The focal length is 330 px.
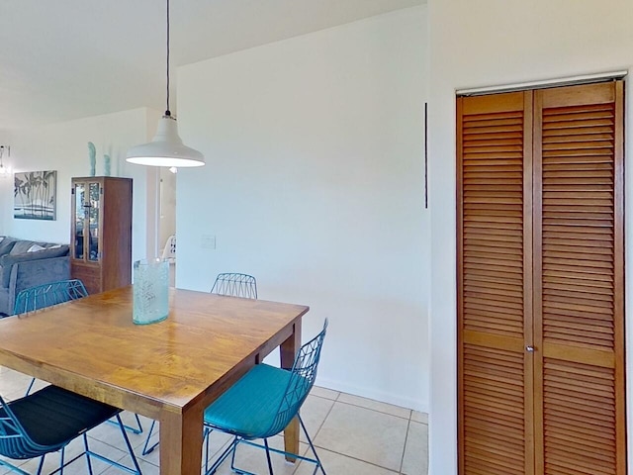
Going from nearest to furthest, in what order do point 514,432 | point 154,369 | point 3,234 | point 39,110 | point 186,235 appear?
point 154,369 < point 514,432 < point 186,235 < point 39,110 < point 3,234

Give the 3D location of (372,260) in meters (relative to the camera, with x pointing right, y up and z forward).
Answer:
(0.40, -0.17, 2.40)

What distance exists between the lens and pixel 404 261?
7.54ft

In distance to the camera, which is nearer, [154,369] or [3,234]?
[154,369]

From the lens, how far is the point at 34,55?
2973 mm

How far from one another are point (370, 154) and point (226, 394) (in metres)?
1.74

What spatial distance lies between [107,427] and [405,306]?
6.81ft

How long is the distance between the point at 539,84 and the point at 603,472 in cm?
158

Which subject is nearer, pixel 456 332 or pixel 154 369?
pixel 154 369

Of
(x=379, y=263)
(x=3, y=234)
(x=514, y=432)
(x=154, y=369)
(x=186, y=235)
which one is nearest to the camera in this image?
(x=154, y=369)

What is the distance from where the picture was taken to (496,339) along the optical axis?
147cm

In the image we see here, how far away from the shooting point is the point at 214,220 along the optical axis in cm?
300

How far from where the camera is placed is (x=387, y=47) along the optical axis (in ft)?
7.48

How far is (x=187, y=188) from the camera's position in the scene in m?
3.15

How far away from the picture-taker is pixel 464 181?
59.3 inches

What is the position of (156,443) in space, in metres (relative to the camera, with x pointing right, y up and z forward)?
(-0.94, -1.21, 1.95)

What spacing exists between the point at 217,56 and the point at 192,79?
1.14 ft

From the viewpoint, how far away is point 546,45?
4.40 feet

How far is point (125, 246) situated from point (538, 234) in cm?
475

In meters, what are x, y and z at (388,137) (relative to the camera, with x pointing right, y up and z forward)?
(0.50, 0.69, 2.30)

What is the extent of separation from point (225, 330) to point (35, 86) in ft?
13.4

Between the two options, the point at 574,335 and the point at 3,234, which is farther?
the point at 3,234

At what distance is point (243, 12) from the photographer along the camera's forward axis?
2.26m
